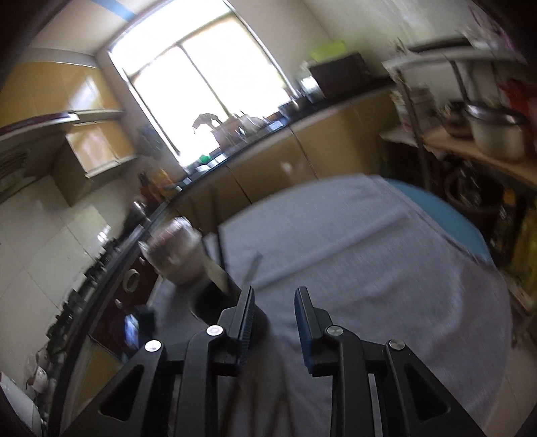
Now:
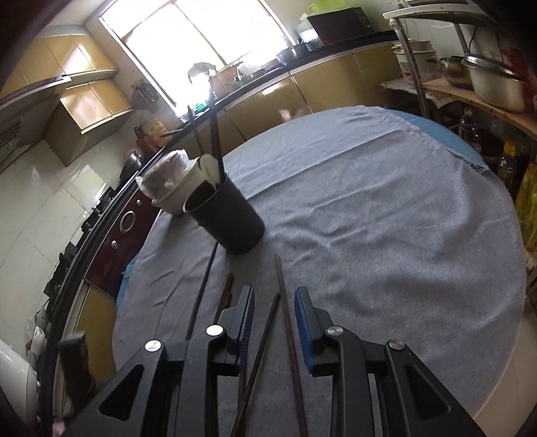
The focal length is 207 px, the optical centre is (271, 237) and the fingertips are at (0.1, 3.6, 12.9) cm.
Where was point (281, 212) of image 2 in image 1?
[284, 309]
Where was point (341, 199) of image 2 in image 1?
[342, 300]
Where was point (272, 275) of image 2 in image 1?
[275, 373]
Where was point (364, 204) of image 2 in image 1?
[364, 309]
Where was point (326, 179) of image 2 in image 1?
[328, 274]
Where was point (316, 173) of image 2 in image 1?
[319, 267]
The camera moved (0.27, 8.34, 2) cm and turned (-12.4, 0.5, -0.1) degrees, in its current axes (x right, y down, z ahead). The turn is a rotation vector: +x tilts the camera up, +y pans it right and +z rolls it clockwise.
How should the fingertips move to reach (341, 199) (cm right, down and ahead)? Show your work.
Same point in image 1: (342, 300)
Lens distortion: too large to triangulate
Depth: about 26.8 cm
Right of the camera: about 9.5 cm
Down from the camera: about -5.1 cm
From the fingertips = (right, down, depth) - fingertips = (9.5, -5.1, 26.8) - (0.1, 3.6, 12.9) = (9.4, -8.7, 13.9) cm
If I closed now, would that point be between the fingertips? no
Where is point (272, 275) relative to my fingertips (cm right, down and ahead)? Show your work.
Same point in image 1: (275, 373)
Lens distortion: too large to triangulate
Depth: about 25.0 cm
Right of the camera: about 0.0 cm
Down from the camera: about 4.7 cm
From the fingertips = (right, down, depth) - fingertips = (0.0, 4.7, 25.0) - (0.1, 3.6, 12.9) = (-0.1, 1.1, 12.1) cm
If I closed now, would that point be between the fingertips? no
